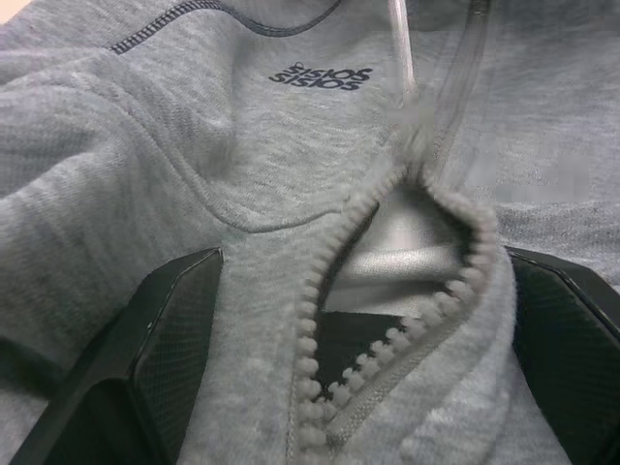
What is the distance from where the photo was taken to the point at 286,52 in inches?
6.61

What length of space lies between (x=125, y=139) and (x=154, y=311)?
36mm

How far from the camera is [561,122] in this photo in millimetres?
123

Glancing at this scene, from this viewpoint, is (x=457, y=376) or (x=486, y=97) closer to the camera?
(x=457, y=376)

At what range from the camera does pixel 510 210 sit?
10.3cm

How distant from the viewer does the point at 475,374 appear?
0.070m

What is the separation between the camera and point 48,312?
0.063 meters

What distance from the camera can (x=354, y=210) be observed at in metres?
0.100

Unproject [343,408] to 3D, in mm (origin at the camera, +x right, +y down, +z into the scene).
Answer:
(6, 32, 70)

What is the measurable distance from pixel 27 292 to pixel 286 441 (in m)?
0.051

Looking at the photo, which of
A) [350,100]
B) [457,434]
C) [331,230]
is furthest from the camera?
[350,100]

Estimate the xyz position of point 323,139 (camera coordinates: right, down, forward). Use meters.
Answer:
(0.004, -0.031, 0.127)

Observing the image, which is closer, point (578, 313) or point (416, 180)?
point (578, 313)

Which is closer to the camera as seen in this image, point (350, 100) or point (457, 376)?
point (457, 376)

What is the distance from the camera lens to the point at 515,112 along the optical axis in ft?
0.450

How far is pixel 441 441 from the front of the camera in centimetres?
6.6

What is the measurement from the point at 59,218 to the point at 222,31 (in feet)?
0.370

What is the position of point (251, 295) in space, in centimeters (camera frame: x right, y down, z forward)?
(-1.4, 1.5, 9.4)

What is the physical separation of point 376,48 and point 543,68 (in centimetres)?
6.2

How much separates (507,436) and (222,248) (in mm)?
78

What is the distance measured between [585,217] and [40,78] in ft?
0.427

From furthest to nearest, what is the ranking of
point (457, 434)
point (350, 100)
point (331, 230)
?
1. point (350, 100)
2. point (331, 230)
3. point (457, 434)

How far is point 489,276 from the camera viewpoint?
0.253 ft
